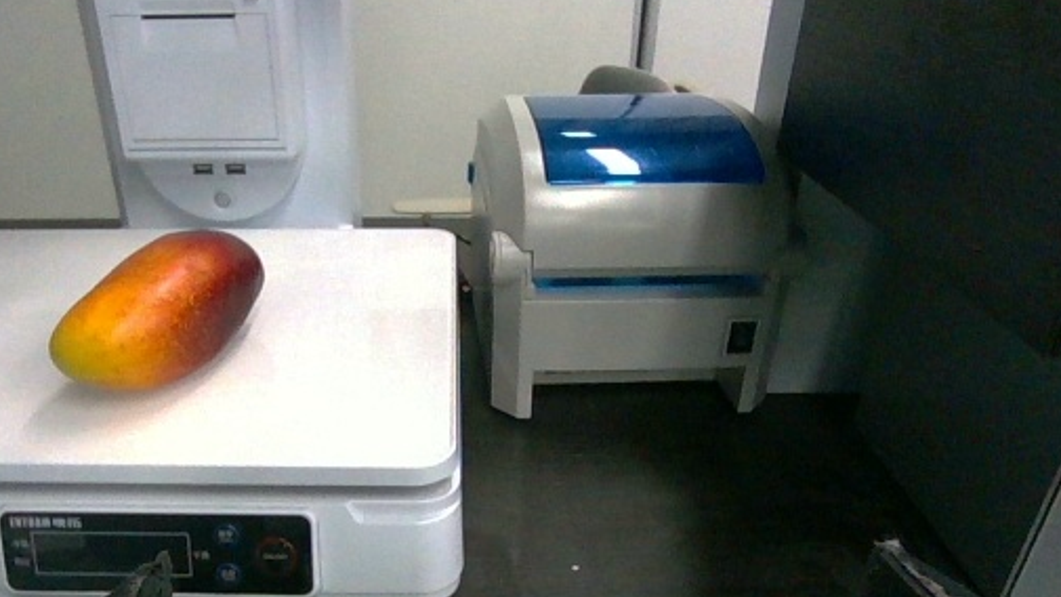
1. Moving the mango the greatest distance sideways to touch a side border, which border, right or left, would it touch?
right
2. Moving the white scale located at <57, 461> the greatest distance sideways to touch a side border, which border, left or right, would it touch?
right
